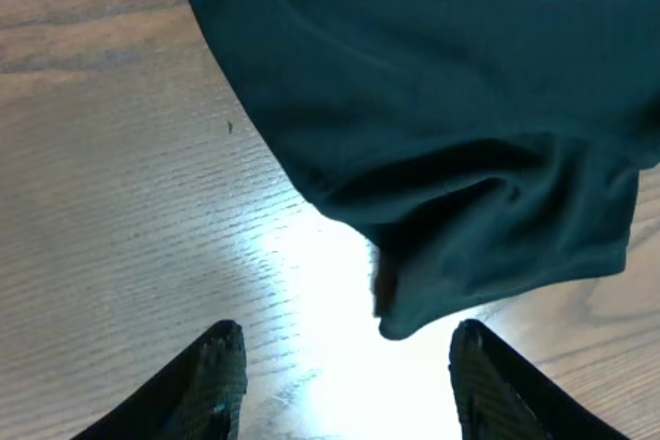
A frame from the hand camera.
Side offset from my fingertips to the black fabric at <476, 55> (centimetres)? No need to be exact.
right: 6
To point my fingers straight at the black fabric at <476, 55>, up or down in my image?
up
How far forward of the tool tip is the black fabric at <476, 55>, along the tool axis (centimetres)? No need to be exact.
17
